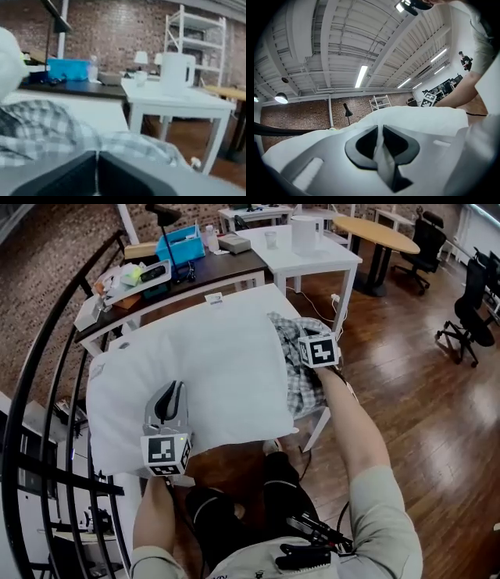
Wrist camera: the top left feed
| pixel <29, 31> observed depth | 244.4cm |
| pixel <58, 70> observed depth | 94.2cm |
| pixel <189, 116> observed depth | 67.6cm |
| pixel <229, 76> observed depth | 305.3cm |
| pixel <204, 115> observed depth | 68.7cm |
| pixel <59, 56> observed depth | 253.7cm |
